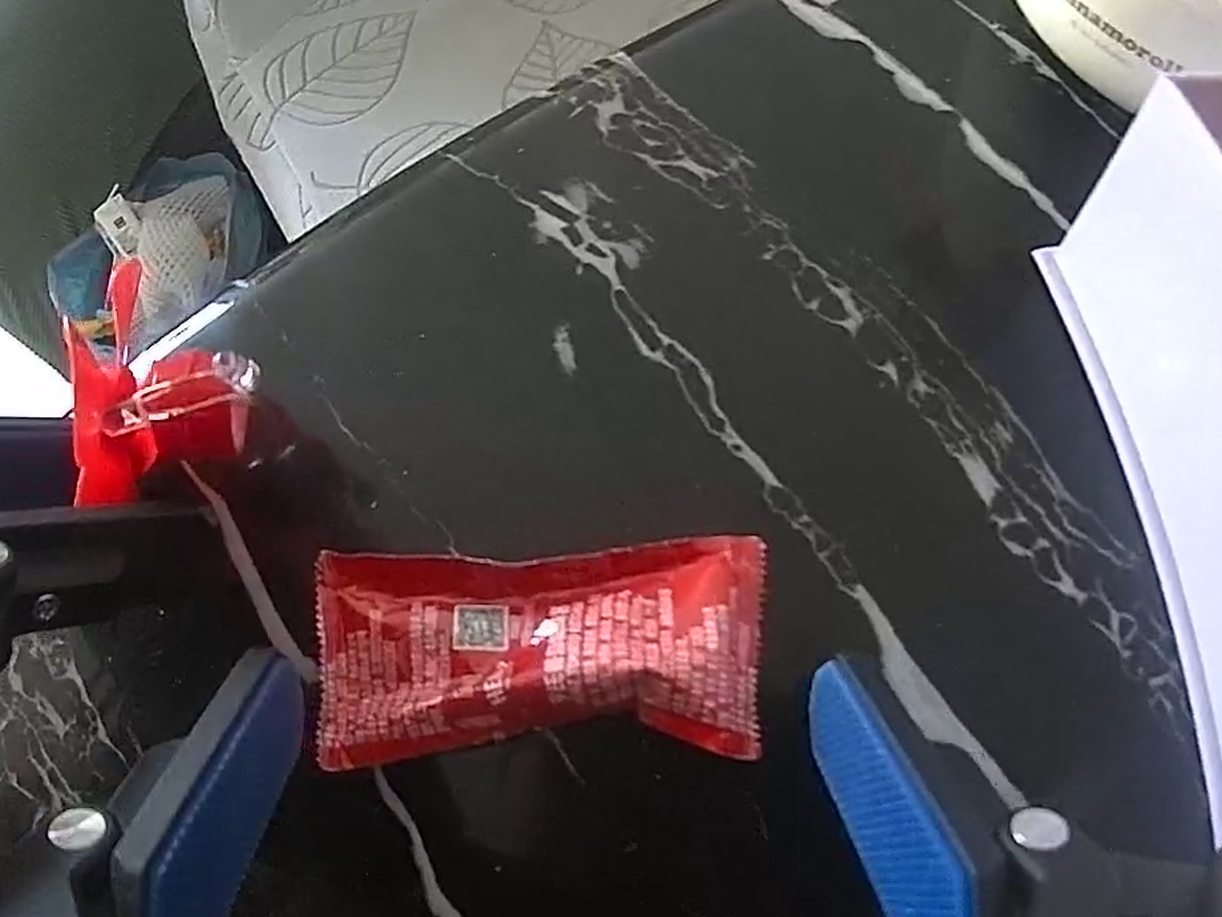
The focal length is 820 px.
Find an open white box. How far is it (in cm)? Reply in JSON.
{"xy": [1212, 372], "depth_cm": 9.8}
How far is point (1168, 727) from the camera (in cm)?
10.8
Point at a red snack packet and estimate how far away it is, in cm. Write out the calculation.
Position in the image: (541, 651)
Endpoints: (317, 659), (761, 647)
Size in the image = √((761 − 317)² + (659 − 647)²) = 444 px
Actual size ≈ 7.1 cm
Distance from the camera = focal length × actual size / size in the image = 820 × 7.1 / 444 = 13.1 cm
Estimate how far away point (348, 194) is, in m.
0.536
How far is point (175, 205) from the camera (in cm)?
76.3
